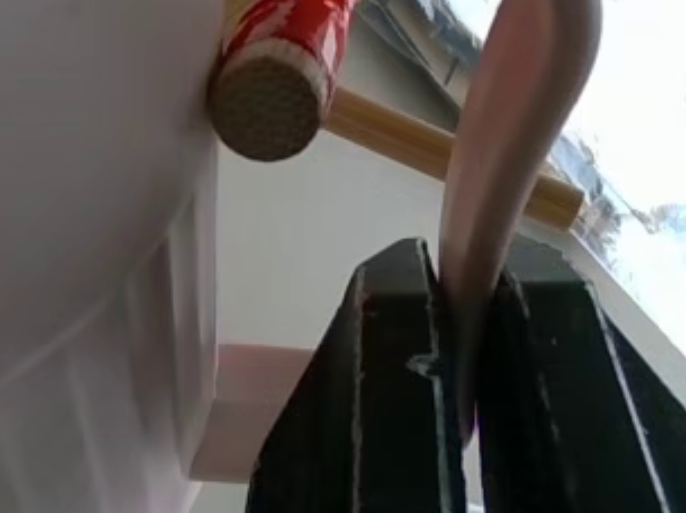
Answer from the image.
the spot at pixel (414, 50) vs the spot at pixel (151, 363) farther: The spot at pixel (414, 50).
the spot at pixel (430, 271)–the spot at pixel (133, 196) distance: 3 cm.
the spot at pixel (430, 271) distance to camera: 9 cm.
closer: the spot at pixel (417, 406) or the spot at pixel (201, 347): The spot at pixel (417, 406).
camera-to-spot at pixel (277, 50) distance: 7 cm.
